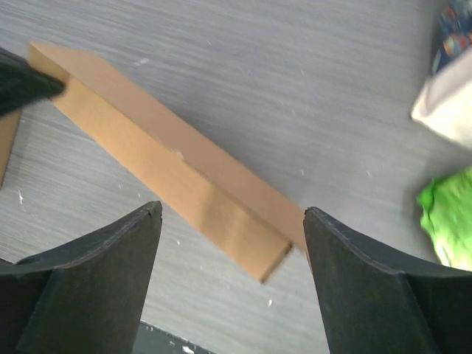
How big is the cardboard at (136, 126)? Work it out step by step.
Physical size ≈ 26.3 cm
Edge pixels: (36, 43), (287, 251)
Size in pixels = √((287 - 36)² + (251 - 43)²) = 326 px
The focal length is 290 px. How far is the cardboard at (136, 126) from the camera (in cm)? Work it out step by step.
Distance = focal length × physical size / size in pixels = 290 × 26.3 / 326 = 23.4 cm
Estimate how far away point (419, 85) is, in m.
0.42
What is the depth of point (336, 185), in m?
0.42
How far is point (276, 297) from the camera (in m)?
0.41
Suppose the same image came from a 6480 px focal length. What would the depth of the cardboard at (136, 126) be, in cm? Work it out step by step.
Distance = focal length × physical size / size in pixels = 6480 × 26.3 / 326 = 522.8 cm
